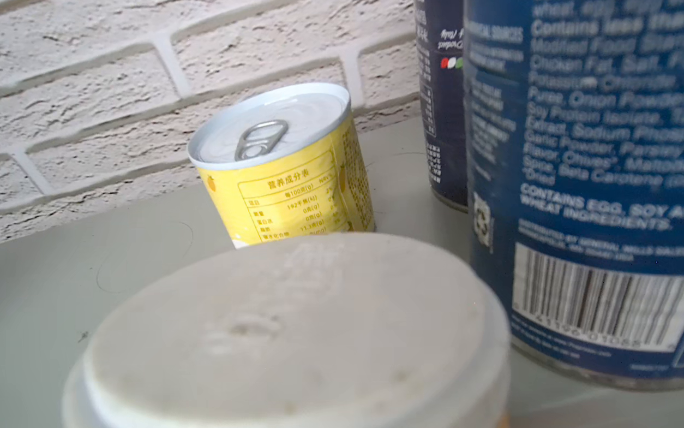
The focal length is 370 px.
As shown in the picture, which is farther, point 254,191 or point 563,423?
point 254,191

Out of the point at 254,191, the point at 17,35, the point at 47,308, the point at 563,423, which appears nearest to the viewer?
the point at 563,423

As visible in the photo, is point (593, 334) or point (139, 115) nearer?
point (593, 334)

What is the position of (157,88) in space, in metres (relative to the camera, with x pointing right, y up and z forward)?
(-0.156, 0.098, 0.316)

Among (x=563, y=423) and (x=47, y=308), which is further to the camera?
(x=47, y=308)

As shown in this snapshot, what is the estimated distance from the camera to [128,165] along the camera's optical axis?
0.351 meters

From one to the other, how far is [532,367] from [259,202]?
0.112 meters

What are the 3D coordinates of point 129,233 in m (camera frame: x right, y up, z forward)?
(-0.145, -0.013, 0.245)

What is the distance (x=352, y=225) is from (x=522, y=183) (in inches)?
3.60

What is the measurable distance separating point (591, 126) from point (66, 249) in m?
0.299

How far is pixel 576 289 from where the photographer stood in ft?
0.300

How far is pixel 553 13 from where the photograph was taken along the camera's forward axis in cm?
6.7

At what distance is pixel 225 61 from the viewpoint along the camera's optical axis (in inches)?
12.15

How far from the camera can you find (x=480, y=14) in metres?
0.082

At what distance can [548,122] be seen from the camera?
7.7 centimetres

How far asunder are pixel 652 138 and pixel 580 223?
21 mm

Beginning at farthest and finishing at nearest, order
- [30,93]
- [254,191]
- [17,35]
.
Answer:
1. [30,93]
2. [17,35]
3. [254,191]

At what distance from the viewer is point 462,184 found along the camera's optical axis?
17.9cm

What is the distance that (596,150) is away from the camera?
0.073 m

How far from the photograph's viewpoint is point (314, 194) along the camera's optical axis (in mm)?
151

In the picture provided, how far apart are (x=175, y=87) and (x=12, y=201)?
0.214m

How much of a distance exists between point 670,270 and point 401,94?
10.99 inches

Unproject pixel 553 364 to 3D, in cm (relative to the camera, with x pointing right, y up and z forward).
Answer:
(6.4, -4.3, 10.9)
